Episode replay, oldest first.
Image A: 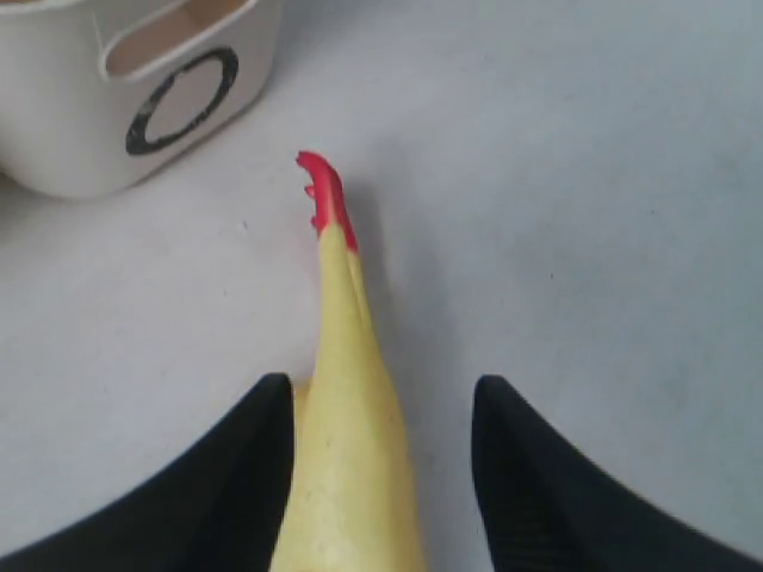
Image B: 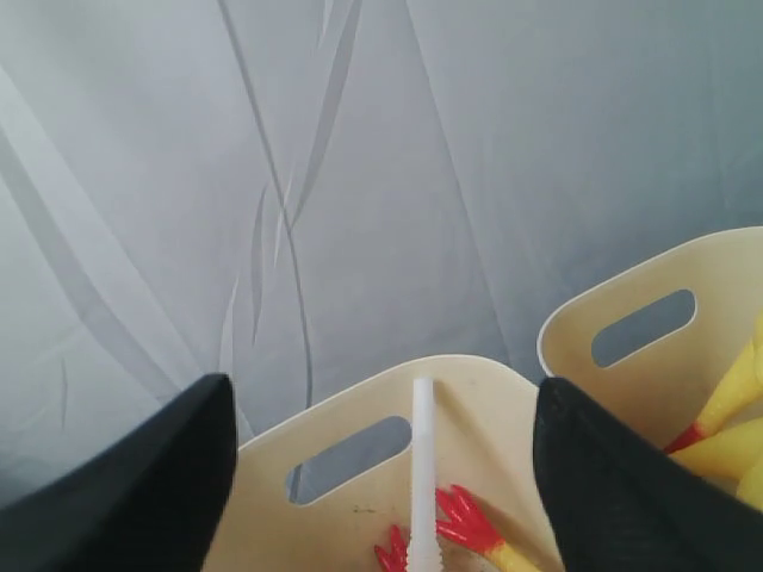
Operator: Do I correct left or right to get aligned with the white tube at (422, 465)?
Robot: Should be right.
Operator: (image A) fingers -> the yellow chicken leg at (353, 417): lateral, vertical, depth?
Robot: The fingertips need to go 1.1 centimetres to the left, 5.8 centimetres down and 8.0 centimetres forward.
